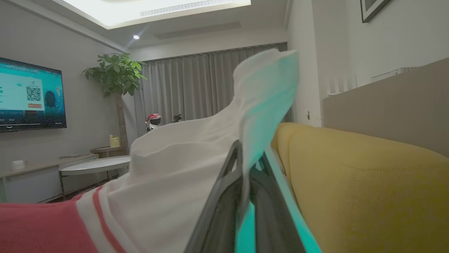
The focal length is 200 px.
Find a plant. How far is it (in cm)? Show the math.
Location: (116, 76)
Opposite edges: (112, 54), (115, 94)
Span in the image = sqrt((115 - 112)**2 + (94 - 54)**2) = 40 px
Physical span ~ 63.1 cm
Depth = focal length * physical span / span in the image = 200 * 63.1 / 40 = 315.5 cm
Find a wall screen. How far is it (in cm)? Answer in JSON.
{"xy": [19, 96], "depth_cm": 199.4}
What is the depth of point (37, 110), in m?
2.172
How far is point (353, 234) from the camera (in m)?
0.434
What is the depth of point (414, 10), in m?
0.920
